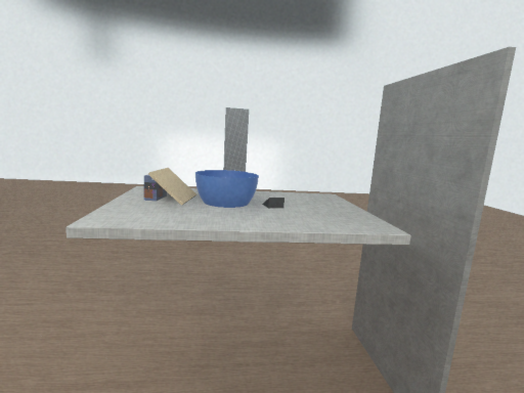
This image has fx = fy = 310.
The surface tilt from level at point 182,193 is 41°.
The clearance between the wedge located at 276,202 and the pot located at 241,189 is 42 millimetres.
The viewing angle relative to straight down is 79°.
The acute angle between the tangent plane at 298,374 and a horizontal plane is 0°.
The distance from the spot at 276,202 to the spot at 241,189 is 137 millimetres.
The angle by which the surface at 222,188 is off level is 79°.
